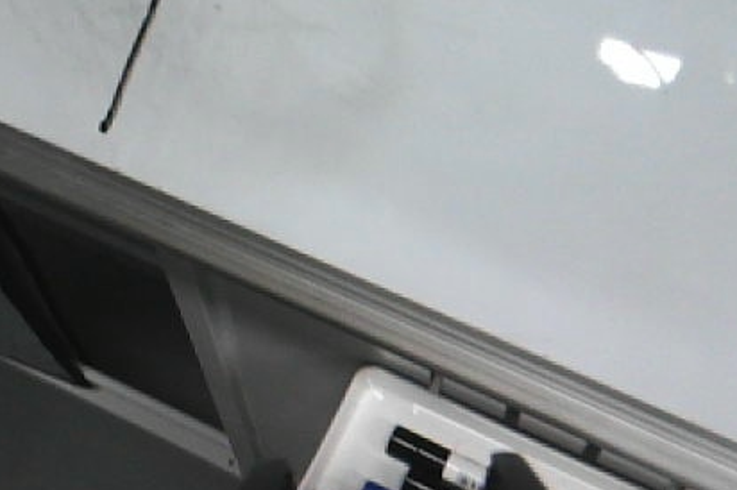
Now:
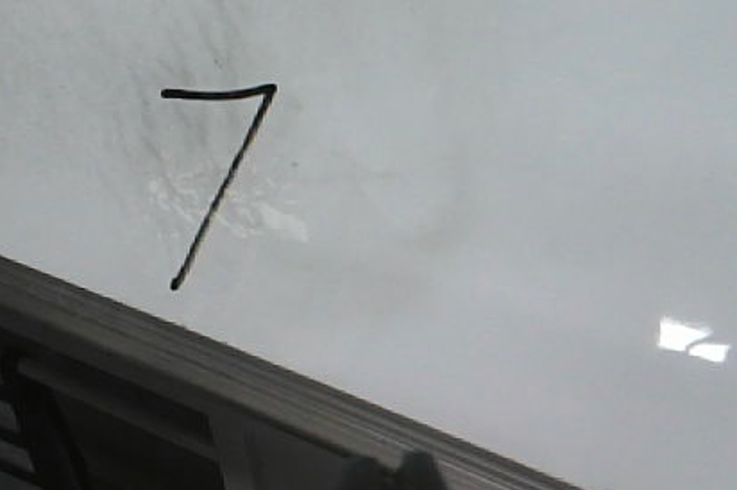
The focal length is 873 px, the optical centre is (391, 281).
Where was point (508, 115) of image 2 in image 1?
out of view
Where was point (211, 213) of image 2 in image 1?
[134, 54]
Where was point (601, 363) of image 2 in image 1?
[522, 228]
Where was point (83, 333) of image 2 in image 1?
[13, 172]
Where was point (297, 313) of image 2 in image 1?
[230, 164]
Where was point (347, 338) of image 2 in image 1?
[281, 191]
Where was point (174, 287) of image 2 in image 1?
[103, 129]
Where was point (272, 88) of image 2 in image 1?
out of view
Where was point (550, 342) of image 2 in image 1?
[475, 206]
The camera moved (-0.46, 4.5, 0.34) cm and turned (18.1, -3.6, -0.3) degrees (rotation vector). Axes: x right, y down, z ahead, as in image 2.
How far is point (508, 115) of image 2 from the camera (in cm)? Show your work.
Match in image 1: out of view, so can't triangulate
Estimated depth ≈ 27.1 cm
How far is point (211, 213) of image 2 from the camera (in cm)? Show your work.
Match in image 1: (134, 54)
Lens distortion: small
Without the rotation = (134, 54) rotated by (-18.1, 3.6, 0.3) degrees = (200, 335)
Parallax in y = 335 - 213 = 122 px
Pixels from centre = 335 - 281 = 54 px
Depth = (focal length × move down - pixels from centre × move ahead) / parallax = (873 × 4.5 - 54 × 0.34) / 122 = (3928.5 - 18.36) / 122 = 3910.14 / 122 = 32.1 cm
